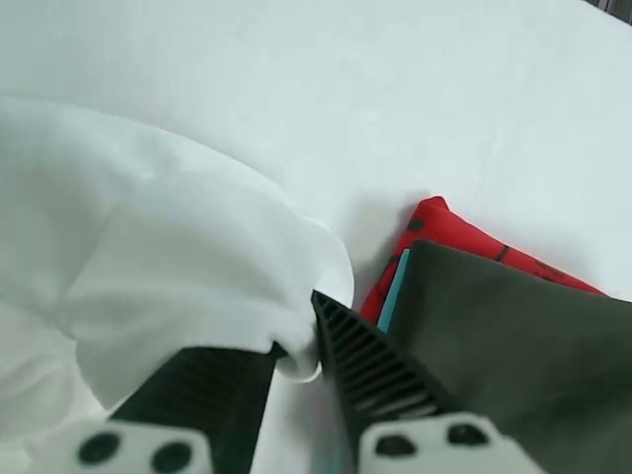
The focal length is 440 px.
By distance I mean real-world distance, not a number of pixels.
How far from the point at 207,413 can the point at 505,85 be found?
0.258m

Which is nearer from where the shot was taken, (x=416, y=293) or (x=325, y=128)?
(x=416, y=293)

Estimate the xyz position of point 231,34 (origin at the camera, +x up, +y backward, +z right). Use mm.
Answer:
(110, -242, -51)

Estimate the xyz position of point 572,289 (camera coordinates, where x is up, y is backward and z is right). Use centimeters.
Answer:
(-2.3, -19.9, 11.0)

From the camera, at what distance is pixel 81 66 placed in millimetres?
227

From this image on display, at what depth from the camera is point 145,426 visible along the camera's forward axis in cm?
7.8

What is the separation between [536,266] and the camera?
0.247m

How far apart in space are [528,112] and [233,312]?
233mm

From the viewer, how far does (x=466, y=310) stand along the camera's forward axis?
19.2 centimetres

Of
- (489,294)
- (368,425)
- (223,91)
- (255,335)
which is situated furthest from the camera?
(223,91)

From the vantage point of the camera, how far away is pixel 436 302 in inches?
7.59

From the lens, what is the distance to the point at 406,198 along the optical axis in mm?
253

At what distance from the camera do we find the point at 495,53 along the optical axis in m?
0.270

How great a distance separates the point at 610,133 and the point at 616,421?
182 mm

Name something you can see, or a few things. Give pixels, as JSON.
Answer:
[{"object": "white shirt", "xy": [169, 257]}]

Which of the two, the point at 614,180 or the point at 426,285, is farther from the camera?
the point at 614,180

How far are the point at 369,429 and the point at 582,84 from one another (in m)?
0.282

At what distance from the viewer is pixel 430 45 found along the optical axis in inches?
10.33
